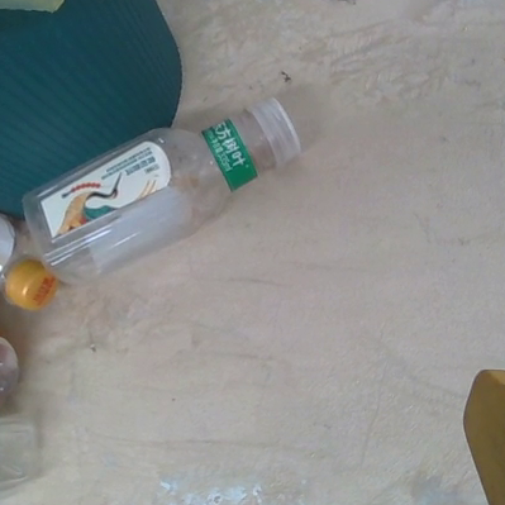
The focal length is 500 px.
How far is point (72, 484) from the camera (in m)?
0.296
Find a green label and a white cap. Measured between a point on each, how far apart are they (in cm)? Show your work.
Green label: at (233, 158), depth ~ 28.7 cm
White cap: at (270, 114), depth ~ 29.2 cm
Offset across the image ~ 3.4 cm
Depth offset = 29.2 - 28.7 = 0.5 cm
Straight-line distance = sqrt(offset across the image**2 + depth offset**2) = sqrt(3.4**2 + 0.5**2) = 3.4 cm
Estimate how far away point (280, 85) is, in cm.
33.9
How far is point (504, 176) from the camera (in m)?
0.274
